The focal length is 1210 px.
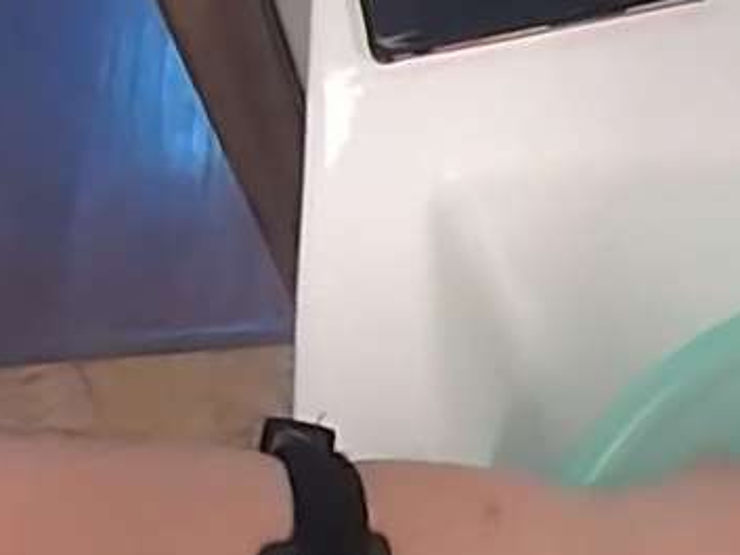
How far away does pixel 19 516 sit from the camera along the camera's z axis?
0.306 m

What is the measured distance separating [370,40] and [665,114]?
14.5 cm

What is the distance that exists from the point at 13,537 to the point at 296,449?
0.085 meters

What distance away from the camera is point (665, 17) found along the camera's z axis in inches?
22.50

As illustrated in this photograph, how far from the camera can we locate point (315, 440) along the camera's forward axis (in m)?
0.364

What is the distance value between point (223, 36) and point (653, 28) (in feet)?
0.870

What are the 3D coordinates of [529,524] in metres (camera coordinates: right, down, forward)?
(0.046, 0.071, 0.348)

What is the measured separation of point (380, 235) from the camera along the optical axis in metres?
0.553

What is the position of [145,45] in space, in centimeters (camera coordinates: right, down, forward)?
(-33.8, -36.0, 191.6)

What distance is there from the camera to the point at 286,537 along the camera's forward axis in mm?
334

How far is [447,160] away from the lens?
0.558 meters

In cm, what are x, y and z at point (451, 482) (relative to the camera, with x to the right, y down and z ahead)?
(2.4, 5.9, 35.2)

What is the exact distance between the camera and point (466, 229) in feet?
1.822

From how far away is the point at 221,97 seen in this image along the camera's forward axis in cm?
74.2

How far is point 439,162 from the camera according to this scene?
1.829 feet

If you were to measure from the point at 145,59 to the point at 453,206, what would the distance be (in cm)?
143.8
